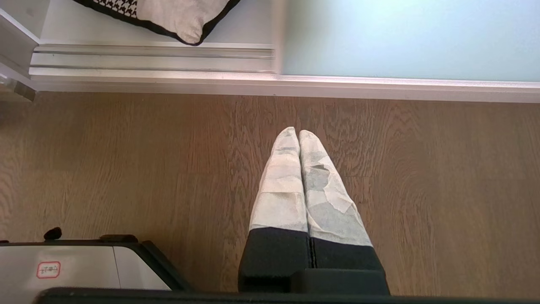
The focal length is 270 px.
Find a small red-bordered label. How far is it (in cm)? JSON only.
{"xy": [47, 267], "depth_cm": 41.6}
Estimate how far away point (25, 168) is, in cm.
71.9
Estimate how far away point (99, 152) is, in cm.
73.4
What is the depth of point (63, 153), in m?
0.73
